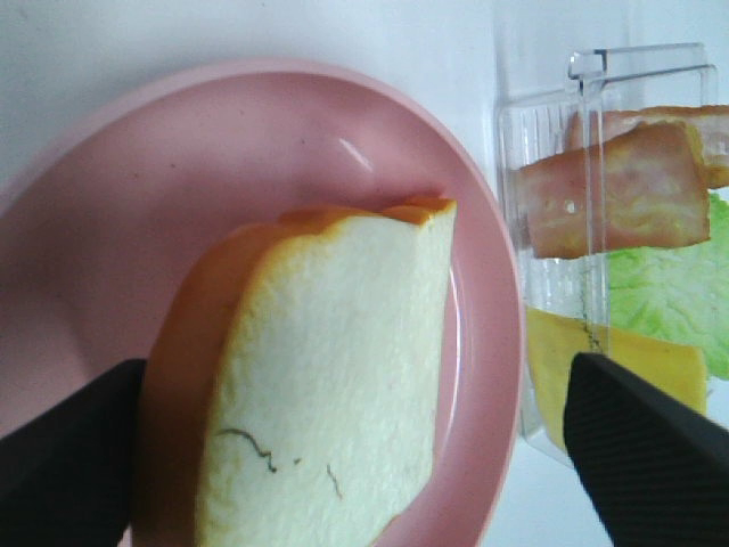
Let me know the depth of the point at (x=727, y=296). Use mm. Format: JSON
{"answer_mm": 331}
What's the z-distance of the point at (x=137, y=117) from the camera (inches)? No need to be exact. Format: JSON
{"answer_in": 5}
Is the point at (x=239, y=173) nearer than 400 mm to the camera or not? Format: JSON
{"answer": true}
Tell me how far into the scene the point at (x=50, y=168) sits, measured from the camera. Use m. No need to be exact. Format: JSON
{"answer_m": 0.12}
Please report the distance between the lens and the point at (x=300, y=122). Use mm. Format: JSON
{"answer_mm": 172}
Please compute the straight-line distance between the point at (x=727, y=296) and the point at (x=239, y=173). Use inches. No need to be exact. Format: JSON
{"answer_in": 12}
